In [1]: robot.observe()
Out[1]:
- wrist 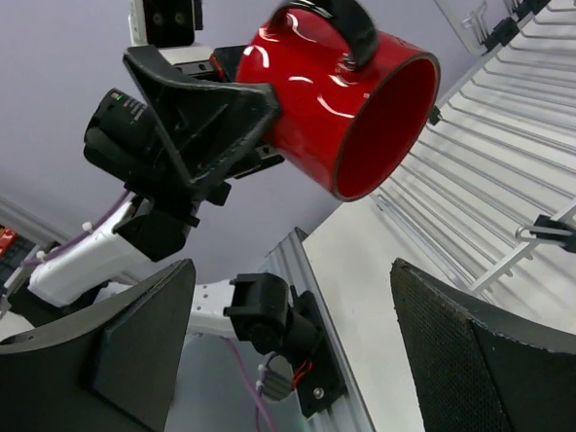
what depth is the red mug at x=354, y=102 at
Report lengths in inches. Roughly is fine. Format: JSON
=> {"value_in": 7}
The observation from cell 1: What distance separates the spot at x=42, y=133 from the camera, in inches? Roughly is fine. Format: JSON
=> {"value_in": 25}
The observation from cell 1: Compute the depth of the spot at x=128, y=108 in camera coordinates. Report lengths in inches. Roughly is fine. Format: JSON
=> {"value_in": 13}
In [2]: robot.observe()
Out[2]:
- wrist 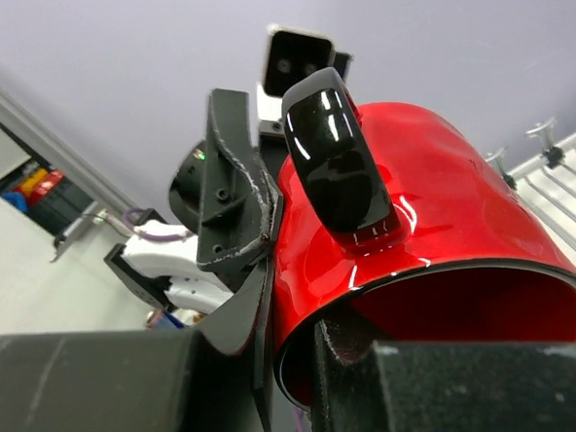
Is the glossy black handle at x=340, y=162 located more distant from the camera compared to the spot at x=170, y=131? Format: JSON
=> {"value": false}
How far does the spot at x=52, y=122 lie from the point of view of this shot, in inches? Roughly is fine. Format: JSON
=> {"value_in": 25}
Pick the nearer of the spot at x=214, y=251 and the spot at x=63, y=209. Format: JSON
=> {"value": "spot at x=214, y=251"}
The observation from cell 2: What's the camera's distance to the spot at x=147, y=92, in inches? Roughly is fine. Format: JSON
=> {"value_in": 24}
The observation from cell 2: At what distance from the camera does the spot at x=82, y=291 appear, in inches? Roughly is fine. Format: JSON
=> {"value_in": 97}
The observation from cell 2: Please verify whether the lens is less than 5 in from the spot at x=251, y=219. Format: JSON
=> {"value": false}
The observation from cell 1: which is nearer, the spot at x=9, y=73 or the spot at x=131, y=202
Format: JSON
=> {"value": "spot at x=131, y=202"}
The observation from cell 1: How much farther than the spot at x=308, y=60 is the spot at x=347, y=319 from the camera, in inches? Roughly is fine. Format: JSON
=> {"value_in": 14}
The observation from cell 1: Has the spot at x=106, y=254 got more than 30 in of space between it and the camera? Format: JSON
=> {"value": false}
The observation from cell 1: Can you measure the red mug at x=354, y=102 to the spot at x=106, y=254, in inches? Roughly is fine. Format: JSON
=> {"value_in": 14}
